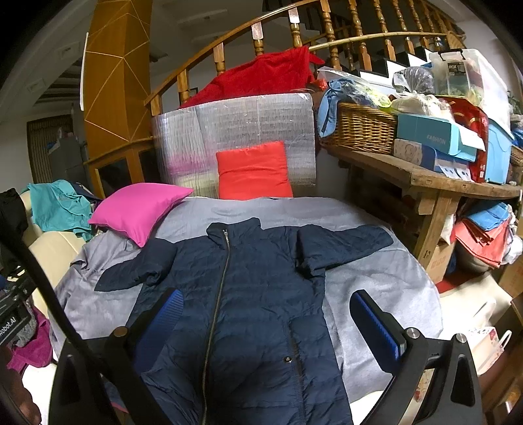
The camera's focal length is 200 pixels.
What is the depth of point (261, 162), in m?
1.122
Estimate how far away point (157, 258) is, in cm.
52.6
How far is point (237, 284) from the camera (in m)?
0.491
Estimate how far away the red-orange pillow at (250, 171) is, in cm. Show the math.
Actual size ≈ 40.7 cm
Edge pixels: (218, 173), (287, 169)
Size in the image = √((287 - 218)² + (173 - 169)²) = 69 px
Distance = focal length · actual size / size in the image = 200 · 40.7 / 69 = 118.0 cm
